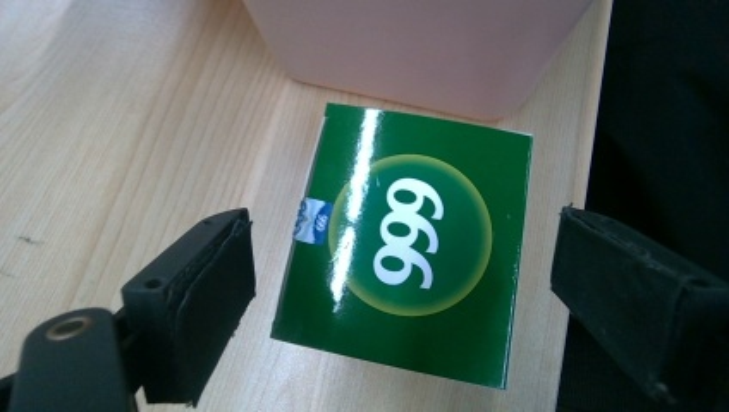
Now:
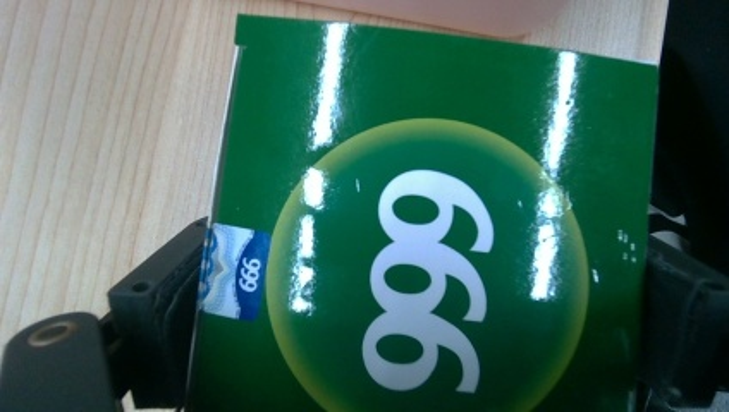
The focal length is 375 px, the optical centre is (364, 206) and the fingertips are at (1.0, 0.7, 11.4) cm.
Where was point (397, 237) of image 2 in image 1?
[395, 209]
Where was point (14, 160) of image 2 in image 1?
[159, 180]
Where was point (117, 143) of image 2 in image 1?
[224, 173]
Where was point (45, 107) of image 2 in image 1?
[183, 148]
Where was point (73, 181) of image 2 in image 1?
[193, 195]
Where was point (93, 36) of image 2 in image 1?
[219, 107]
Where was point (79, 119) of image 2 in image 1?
[203, 157]
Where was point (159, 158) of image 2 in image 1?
[249, 184]
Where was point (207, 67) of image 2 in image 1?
[287, 129]
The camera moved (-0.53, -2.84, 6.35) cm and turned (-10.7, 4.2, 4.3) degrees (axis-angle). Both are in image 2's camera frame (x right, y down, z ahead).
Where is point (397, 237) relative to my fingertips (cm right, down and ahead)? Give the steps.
Match in image 1: (395, 209)
Lens distortion: small
Without the rotation = (395, 209) rotated by (10.7, -4.2, -4.3) degrees = (365, 137)
Disparity in y = 137 − 237 = -100 px
Pixels from centre = 137 − 206 = -69 px
Depth = (focal length × move down − pixels from centre × move ahead) / disparity = (375 × (-2.84) − (-69) × 6.35) / (-100) = (-1065 − (-438.15)) / (-100) = -626.85 / (-100) = 6.3 cm
Right of the camera = (x − centre x) × depth / focal length = (397 − 364) × 6.3 / 375 = 0.6 cm
Down from the camera = (y − centre y) × depth / focal length = (237 − 206) × 6.3 / 375 = 0.5 cm
From the fingertips = (right, down, depth) − fingertips = (0.6, 0.5, 6.3) − (1.0, 0.7, 11.4) = (-0.4, -0.2, -5.1) cm
If I closed now, would that point be between the fingertips? maybe
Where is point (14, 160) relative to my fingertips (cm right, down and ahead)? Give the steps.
Match in image 1: (159, 180)
Lens distortion: small
Without the rotation = (159, 180) rotated by (10.7, -4.2, -4.3) degrees = (111, 123)
Disparity in x = 111 − 14 = 97 px
Pixels from centre = 111 − 364 = -253 px
Depth = (focal length × move right − pixels from centre × move ahead) / disparity = (375 × (-0.53) − (-253) × 6.35) / 97 = (-198.75 − (-1606.55)) / 97 = 1407.8 / 97 = 14.5 cm
Right of the camera ≈ -13.7 cm
Down from the camera ≈ -1.8 cm
From the fingertips = (right, down, depth) − fingertips = (-13.7, -1.8, 14.5) − (1.0, 0.7, 11.4) = (-14.7, -2.5, 3.1) cm
If I closed now, would that point be between the fingertips? no
